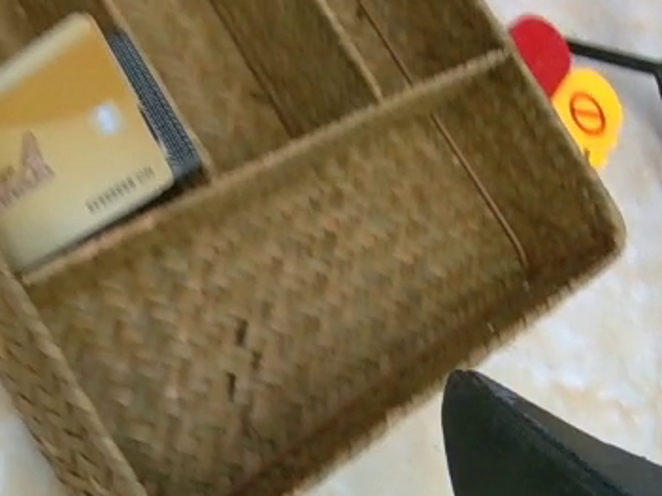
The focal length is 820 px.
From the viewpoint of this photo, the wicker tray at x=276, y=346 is 33.7 centimeters away.
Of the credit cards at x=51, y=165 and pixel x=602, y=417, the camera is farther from pixel x=602, y=417.
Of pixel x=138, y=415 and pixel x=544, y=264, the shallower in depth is pixel x=138, y=415.
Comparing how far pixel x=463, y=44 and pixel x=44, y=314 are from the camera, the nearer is pixel x=44, y=314.
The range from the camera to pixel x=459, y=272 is 40.0 centimeters.
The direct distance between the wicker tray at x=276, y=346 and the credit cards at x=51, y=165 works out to 12.8 centimeters.
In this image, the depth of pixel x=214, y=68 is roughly 36.5 centimeters.
